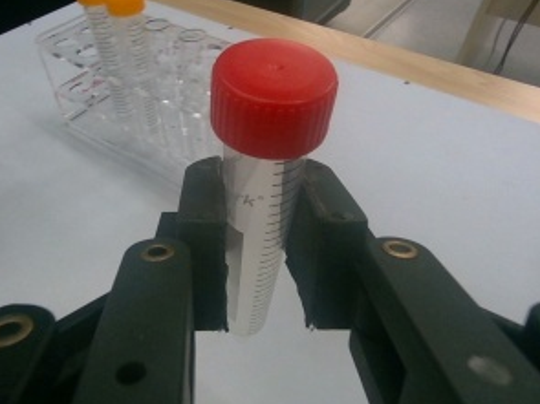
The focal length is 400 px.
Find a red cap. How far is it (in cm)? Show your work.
Position in the image: (273, 85)
Opposite edges: (213, 98), (334, 98)
Span in the image = 334 - 213 = 121 px
Real span ≈ 1.9 cm
Distance = focal length × real span / span in the image = 400 × 1.9 / 121 = 6.3 cm
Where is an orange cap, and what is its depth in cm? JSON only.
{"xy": [119, 2], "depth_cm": 21.1}
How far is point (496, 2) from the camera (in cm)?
122.5
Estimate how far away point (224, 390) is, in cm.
19.1
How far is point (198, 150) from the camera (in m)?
0.26
